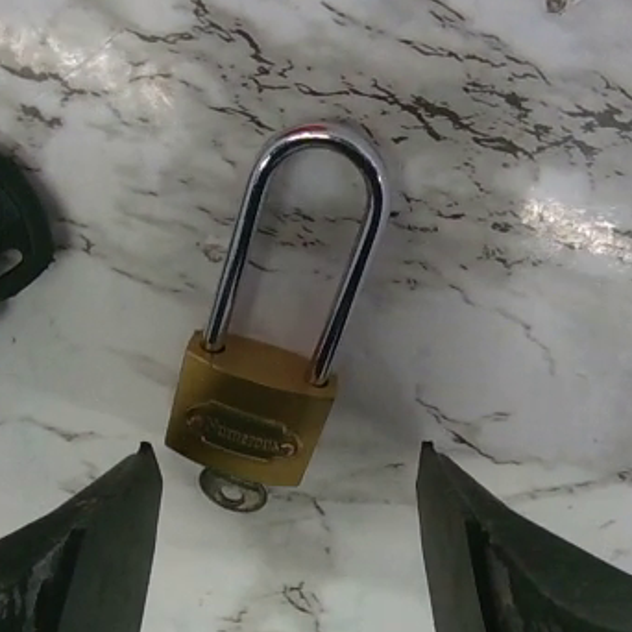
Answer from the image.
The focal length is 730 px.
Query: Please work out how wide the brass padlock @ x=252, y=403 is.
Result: Maybe 1.0 inches.
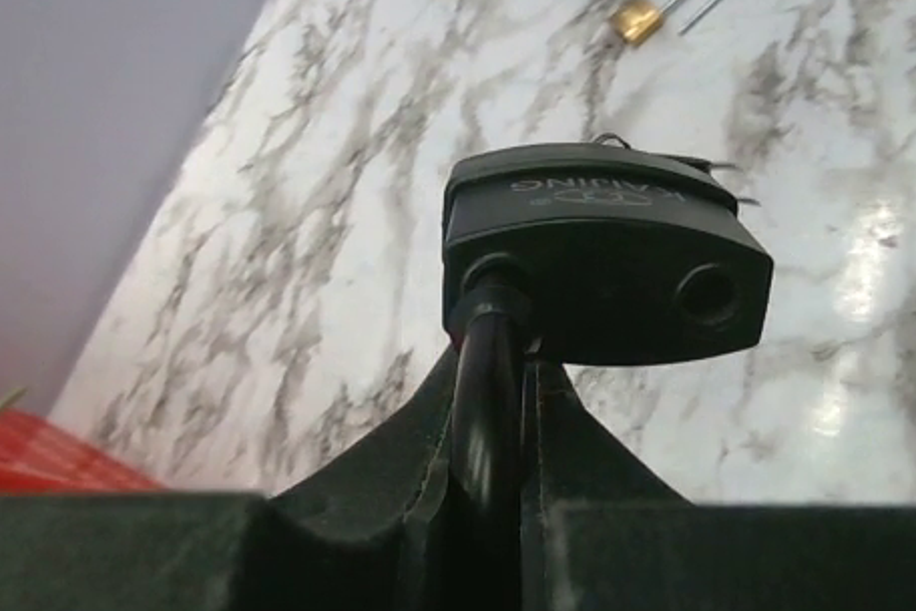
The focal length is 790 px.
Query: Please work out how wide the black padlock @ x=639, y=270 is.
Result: Maybe 2.0 inches.
